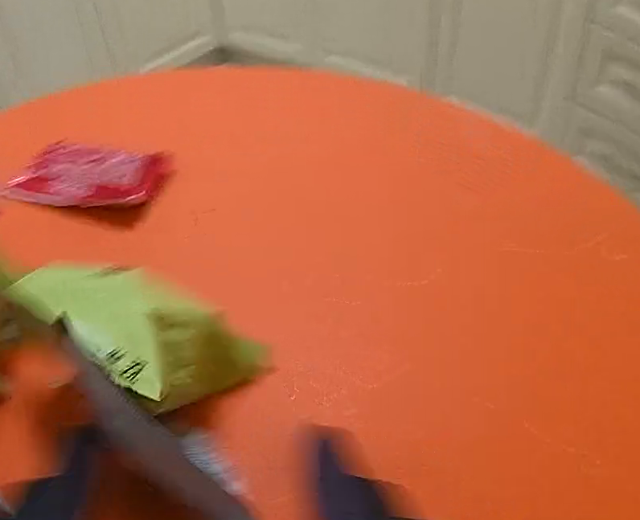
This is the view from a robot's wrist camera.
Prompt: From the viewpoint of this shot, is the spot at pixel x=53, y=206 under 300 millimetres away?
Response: yes

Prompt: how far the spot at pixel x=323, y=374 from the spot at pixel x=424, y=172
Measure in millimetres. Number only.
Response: 108

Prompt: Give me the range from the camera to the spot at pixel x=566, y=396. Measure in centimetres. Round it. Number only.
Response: 14

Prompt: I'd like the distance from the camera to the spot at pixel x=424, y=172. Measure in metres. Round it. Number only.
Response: 0.21

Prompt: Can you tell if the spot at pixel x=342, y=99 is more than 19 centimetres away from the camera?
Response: yes

